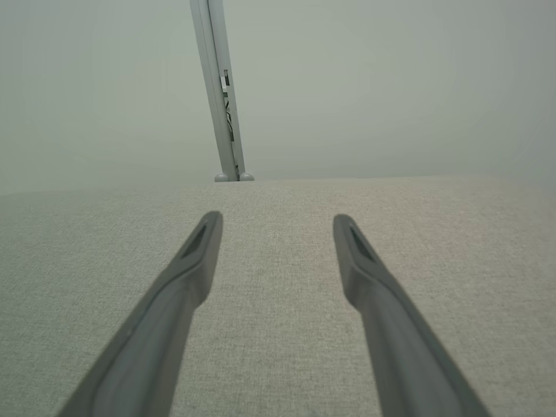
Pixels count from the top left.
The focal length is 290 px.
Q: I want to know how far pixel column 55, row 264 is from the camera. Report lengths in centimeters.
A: 30.2 centimeters
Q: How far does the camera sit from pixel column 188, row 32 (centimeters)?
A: 59.8 centimeters
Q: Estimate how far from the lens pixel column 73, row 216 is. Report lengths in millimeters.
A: 393 millimeters
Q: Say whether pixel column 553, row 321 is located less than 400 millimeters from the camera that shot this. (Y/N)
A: Y
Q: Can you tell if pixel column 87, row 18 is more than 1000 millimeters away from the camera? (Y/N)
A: N
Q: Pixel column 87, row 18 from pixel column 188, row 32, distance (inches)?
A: 8.9 inches
